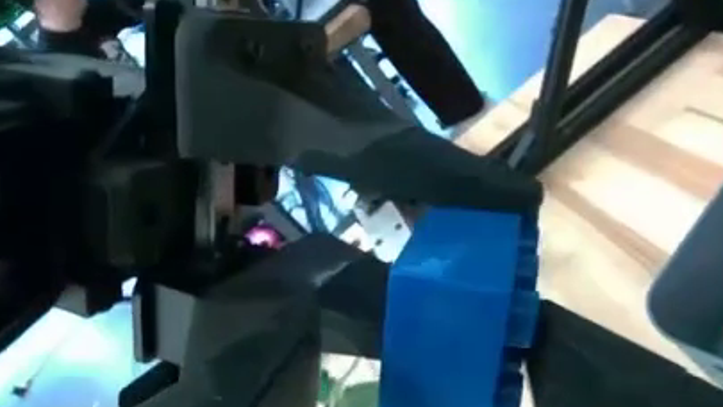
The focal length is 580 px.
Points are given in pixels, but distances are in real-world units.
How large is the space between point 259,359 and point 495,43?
7.791ft

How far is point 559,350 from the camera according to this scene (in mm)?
86

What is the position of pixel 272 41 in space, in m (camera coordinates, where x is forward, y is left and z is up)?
(0.139, 0.021, 0.038)

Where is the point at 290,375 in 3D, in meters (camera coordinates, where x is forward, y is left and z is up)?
(0.079, 0.010, -0.024)

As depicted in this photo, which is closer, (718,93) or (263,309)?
(263,309)

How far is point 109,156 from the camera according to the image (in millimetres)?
141

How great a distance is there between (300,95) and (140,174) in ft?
0.14

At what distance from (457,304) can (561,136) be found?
0.58 m

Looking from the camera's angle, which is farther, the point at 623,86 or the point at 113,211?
the point at 623,86

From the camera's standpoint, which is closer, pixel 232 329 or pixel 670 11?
pixel 232 329

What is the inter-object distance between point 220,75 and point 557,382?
0.297 feet

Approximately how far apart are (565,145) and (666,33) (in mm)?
164

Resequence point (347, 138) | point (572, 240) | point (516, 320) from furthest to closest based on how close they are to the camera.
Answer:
point (572, 240)
point (347, 138)
point (516, 320)

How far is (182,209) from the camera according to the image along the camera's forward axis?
0.15m

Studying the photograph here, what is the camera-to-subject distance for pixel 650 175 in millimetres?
531

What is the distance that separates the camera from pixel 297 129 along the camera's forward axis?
0.418 ft

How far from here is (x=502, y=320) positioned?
0.295 ft

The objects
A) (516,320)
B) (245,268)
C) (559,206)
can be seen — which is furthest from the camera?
(559,206)

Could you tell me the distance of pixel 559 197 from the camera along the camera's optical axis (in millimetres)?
592

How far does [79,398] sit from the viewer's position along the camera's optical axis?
3.11 metres

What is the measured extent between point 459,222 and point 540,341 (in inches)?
1.16

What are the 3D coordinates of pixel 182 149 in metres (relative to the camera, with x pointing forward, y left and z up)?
(0.132, 0.041, 0.012)

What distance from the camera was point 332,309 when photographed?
0.451ft
